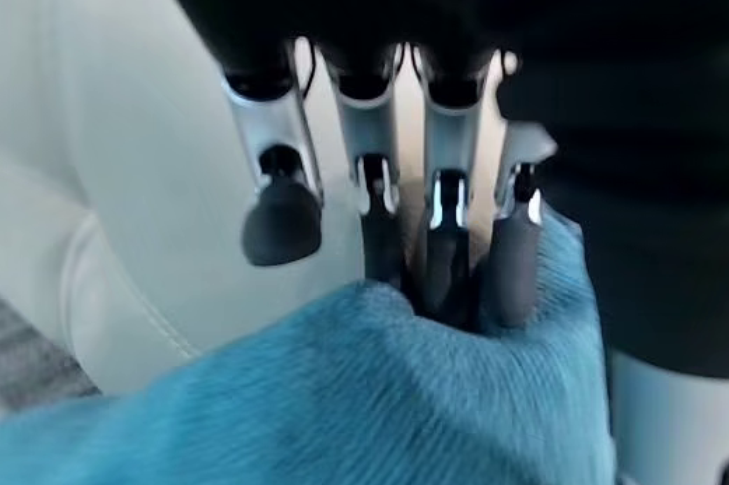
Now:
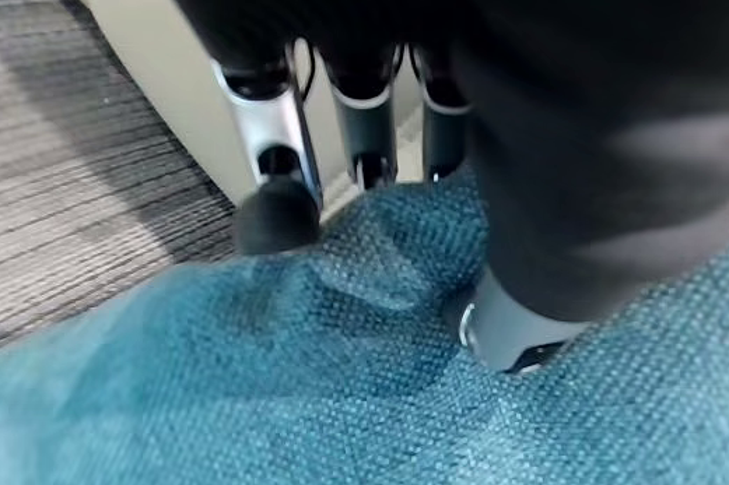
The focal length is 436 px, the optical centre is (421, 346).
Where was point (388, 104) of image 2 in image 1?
on the gripper
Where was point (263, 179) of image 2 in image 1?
on the gripper
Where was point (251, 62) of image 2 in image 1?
on the gripper
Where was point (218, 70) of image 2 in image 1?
on the gripper
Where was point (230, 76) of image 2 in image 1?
on the gripper
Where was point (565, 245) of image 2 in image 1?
on the gripper
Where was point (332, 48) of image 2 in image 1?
on the gripper
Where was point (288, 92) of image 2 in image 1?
on the gripper
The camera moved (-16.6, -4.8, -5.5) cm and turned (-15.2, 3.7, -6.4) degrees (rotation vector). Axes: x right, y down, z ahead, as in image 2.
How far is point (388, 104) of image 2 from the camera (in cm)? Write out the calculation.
Same point in image 1: it moves with the camera, so can't triangulate
Estimated depth: about 13.1 cm
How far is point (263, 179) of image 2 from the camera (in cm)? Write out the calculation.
Same point in image 1: it moves with the camera, so can't triangulate
Estimated depth: about 12.2 cm
